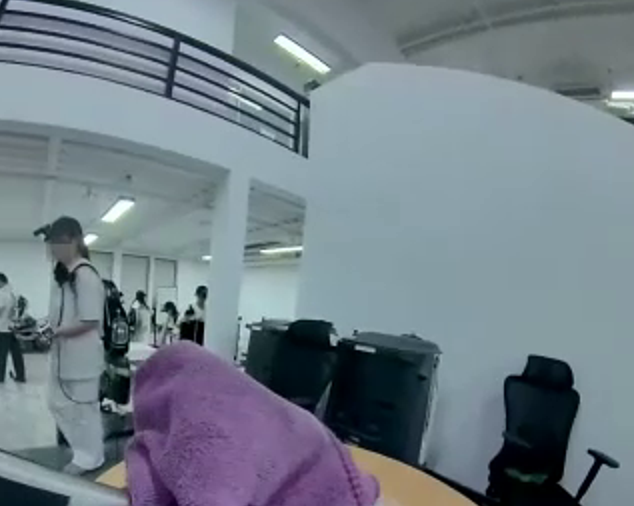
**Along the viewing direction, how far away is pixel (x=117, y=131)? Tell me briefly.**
It's 1.9 m away.

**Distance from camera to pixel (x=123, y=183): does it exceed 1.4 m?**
Yes

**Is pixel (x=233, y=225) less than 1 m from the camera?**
No

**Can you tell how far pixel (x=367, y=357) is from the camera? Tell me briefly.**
Approximately 1.7 m.

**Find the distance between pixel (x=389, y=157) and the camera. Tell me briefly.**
The camera is 2.8 m from pixel (x=389, y=157).

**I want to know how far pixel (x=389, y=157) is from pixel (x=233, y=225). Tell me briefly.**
approx 1.4 m

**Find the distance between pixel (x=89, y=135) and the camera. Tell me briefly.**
Close to 1.8 m.

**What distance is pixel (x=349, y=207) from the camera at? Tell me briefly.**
Pixel (x=349, y=207) sits about 3.0 m away.

